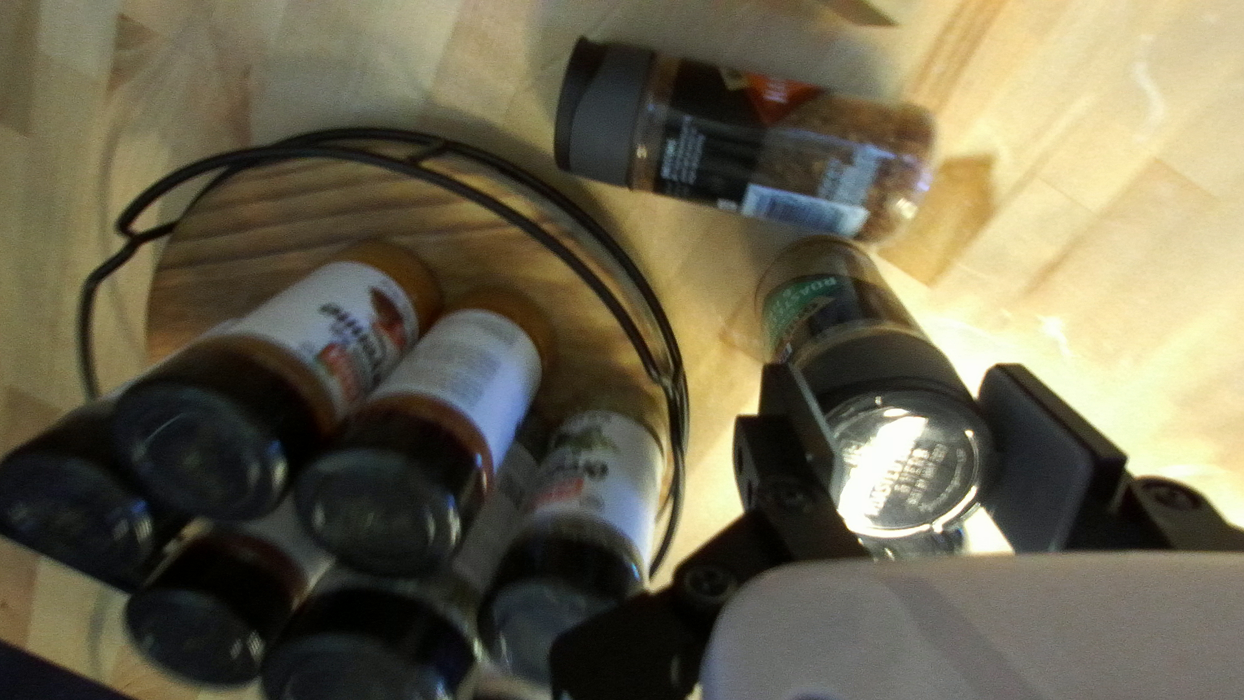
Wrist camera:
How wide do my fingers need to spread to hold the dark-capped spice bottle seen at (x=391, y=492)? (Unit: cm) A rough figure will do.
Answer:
About 4 centimetres.
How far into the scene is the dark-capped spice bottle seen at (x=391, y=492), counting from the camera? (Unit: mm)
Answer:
164 millimetres or so.
